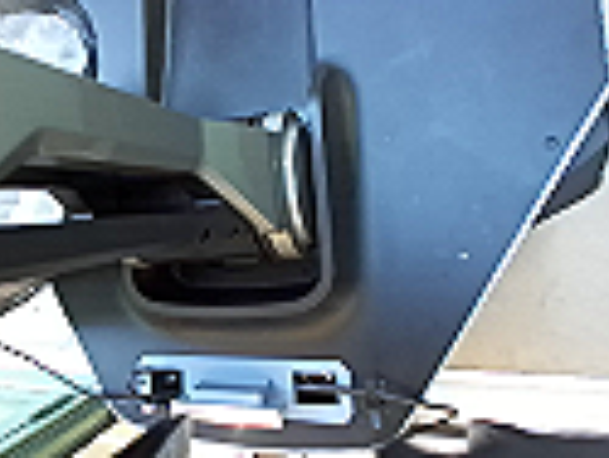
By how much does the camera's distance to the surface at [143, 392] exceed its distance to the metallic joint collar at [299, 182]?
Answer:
approximately 11.1 centimeters
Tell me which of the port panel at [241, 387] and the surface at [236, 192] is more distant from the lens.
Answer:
the port panel at [241, 387]
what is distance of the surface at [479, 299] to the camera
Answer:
approximately 35.6 centimeters
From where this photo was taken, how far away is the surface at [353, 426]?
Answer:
approximately 37.6 centimeters
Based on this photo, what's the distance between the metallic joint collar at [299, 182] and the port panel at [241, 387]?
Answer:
approximately 20.2 centimeters
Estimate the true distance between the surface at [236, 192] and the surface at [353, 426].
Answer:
approximately 23.2 centimeters
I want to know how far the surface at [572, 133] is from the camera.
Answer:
approximately 34.6 centimeters
